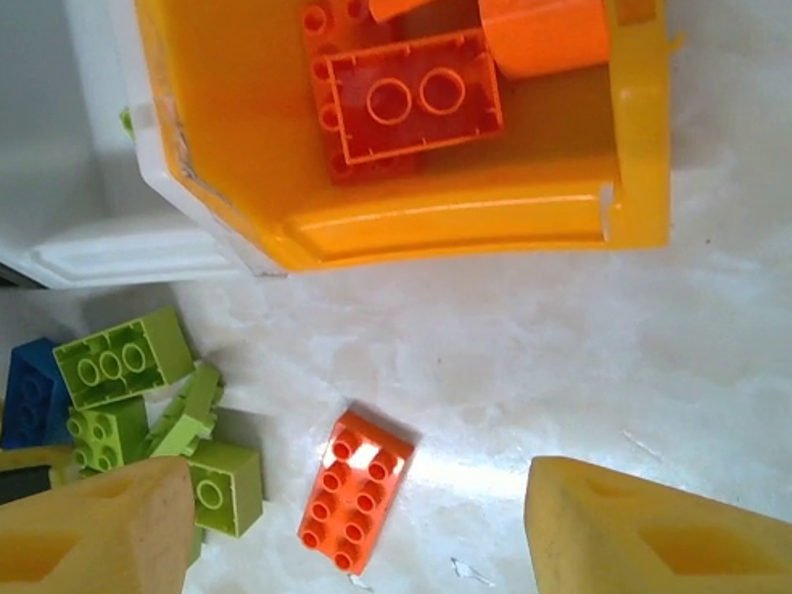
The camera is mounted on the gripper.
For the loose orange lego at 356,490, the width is 0.032 metres.
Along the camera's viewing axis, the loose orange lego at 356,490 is 0.252 metres out.
